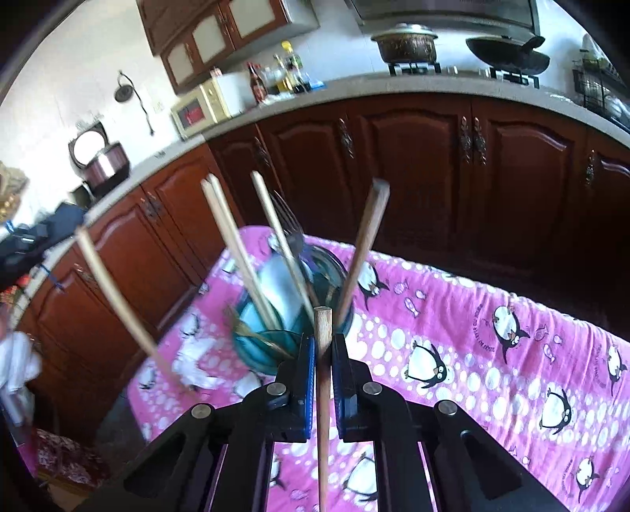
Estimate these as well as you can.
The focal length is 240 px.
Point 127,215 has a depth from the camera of 81 cm.
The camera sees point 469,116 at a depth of 47 cm.
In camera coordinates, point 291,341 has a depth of 25 cm.
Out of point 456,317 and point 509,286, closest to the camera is point 456,317.
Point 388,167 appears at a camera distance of 74 cm.
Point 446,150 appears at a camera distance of 59 cm.
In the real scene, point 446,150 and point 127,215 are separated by 126 cm, point to point.
